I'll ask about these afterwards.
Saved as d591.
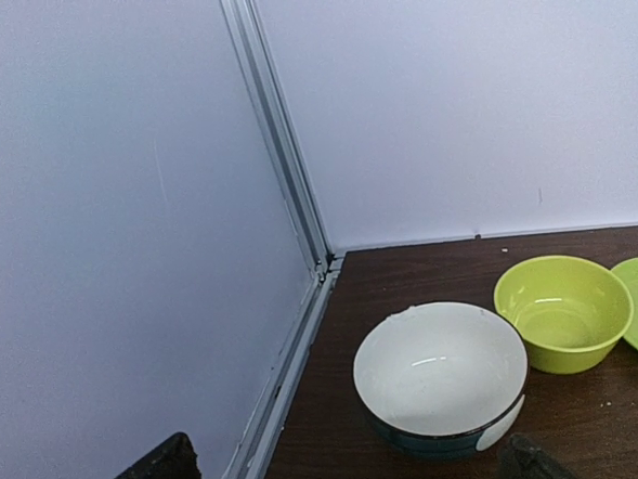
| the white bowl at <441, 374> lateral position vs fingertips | right: 7 cm |
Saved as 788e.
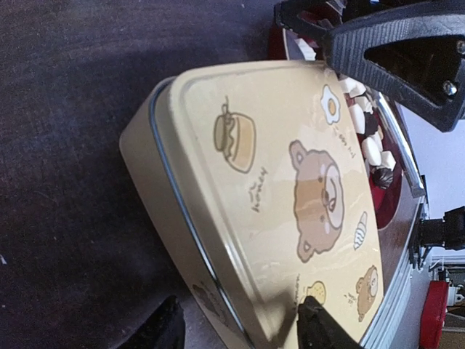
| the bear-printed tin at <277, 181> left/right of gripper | right |
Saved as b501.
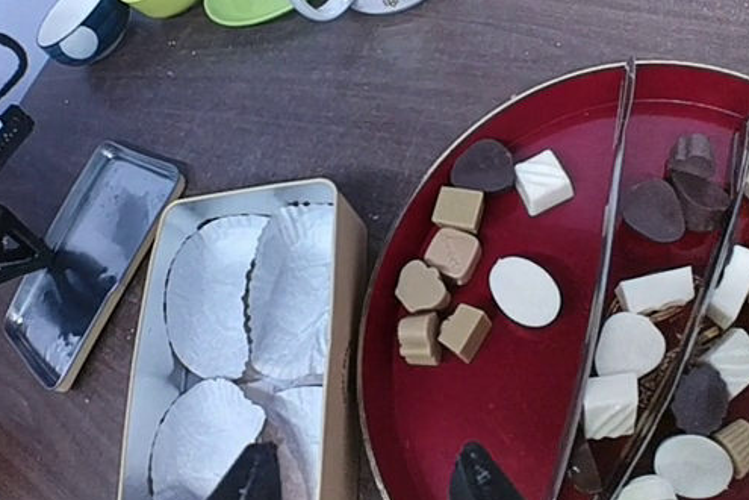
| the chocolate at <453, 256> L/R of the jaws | right |
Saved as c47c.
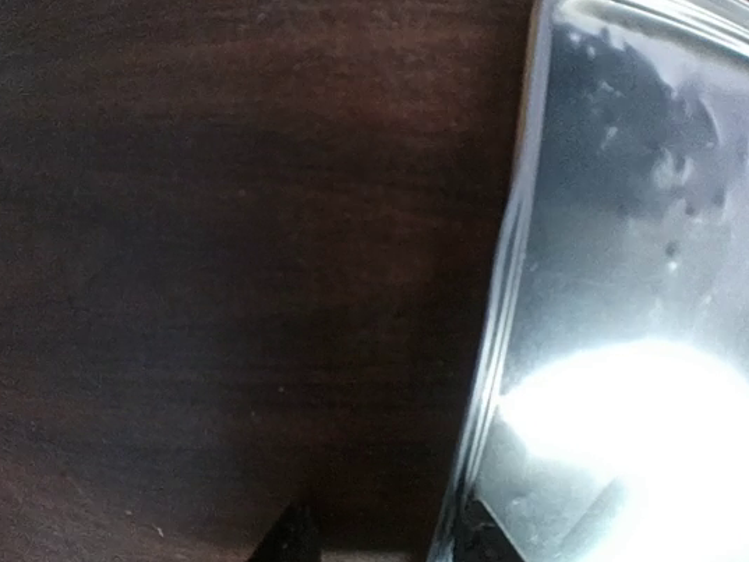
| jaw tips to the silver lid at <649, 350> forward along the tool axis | 1 cm |
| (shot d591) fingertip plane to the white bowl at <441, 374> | 14 cm |
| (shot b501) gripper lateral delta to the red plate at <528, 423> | right: 8 cm |
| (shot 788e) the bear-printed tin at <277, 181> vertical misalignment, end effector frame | up: 5 cm |
